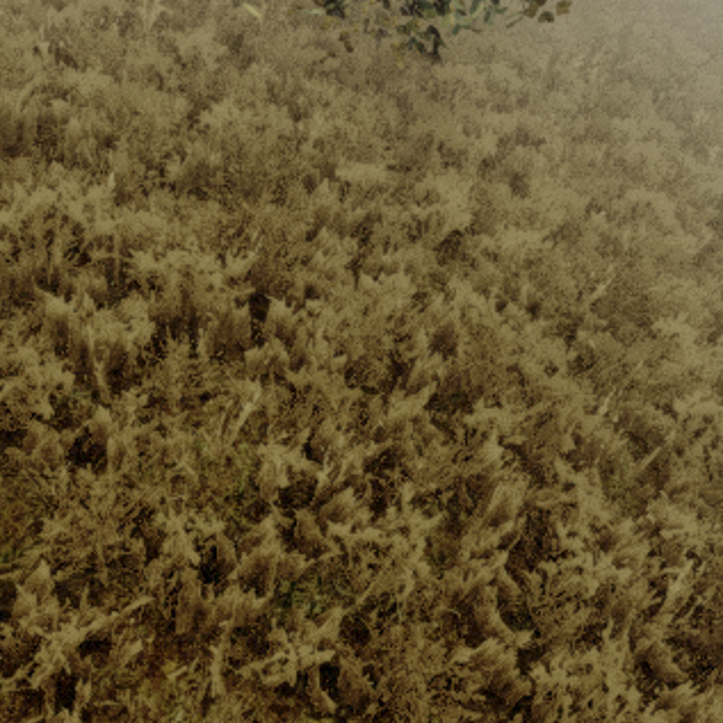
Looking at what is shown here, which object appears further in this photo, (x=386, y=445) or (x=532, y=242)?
(x=532, y=242)

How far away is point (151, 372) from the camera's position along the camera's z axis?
4.47 meters

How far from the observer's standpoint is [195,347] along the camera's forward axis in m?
4.89

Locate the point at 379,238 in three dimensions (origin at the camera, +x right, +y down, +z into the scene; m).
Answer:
(0.16, -1.01, 5.80)

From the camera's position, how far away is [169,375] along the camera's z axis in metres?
4.40

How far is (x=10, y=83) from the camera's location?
5.82m

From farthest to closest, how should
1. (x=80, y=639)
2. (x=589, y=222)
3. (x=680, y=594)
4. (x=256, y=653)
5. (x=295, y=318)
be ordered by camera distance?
(x=589, y=222), (x=295, y=318), (x=680, y=594), (x=256, y=653), (x=80, y=639)

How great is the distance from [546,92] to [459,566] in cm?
733

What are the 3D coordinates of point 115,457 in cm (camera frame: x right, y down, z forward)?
(-126, 45, 410)

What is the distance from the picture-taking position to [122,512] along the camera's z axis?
373 cm

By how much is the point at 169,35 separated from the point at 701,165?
6448 millimetres

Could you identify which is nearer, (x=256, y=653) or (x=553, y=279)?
(x=256, y=653)

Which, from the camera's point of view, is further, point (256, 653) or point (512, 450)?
point (512, 450)

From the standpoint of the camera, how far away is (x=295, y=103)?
716 centimetres

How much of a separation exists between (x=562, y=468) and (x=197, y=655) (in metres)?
2.21

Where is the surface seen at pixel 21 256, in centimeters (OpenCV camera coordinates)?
(-210, -70, 473)

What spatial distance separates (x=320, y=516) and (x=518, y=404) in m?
1.53

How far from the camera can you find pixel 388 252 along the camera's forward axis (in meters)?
5.58

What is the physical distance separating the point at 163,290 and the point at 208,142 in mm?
1536

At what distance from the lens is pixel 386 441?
4.36m

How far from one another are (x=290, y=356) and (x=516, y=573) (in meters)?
1.90

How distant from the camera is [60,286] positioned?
15.5 ft

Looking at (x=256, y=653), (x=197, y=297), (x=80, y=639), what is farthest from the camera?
(x=197, y=297)
